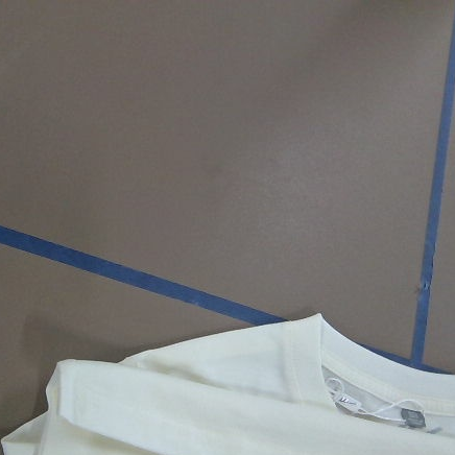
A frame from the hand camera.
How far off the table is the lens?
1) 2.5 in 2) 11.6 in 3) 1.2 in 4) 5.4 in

2)

